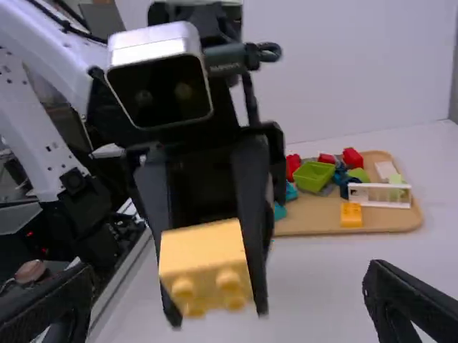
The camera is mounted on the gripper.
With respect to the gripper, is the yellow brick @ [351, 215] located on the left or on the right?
right
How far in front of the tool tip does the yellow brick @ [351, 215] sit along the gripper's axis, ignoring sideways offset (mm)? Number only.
316
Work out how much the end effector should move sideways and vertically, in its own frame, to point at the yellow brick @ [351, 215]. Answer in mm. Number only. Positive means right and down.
197, 189
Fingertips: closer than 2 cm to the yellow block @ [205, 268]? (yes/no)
yes
